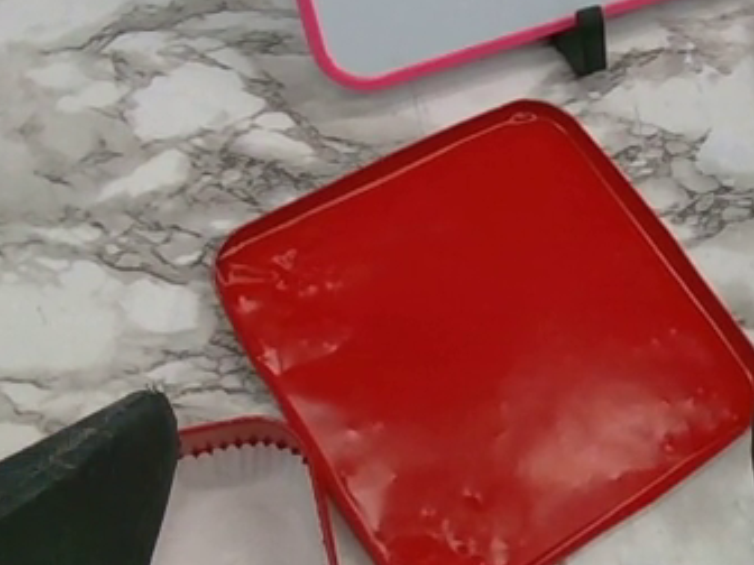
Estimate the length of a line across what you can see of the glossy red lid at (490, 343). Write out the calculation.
True span: about 18.6 cm
Opposite edges: (374, 164), (609, 525)
Span in the image = sqrt((609 - 374)^2 + (525 - 164)^2) = 431 px
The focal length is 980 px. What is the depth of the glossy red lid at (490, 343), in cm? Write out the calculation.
Distance = focal length * true span / span in the image = 980 * 18.6 / 431 = 42.3 cm
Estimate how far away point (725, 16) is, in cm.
52.3
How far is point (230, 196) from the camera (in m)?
0.425
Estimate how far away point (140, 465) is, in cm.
13.4
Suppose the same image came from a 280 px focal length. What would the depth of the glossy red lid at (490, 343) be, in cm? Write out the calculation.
Distance = focal length * true span / span in the image = 280 * 18.6 / 431 = 12.1 cm
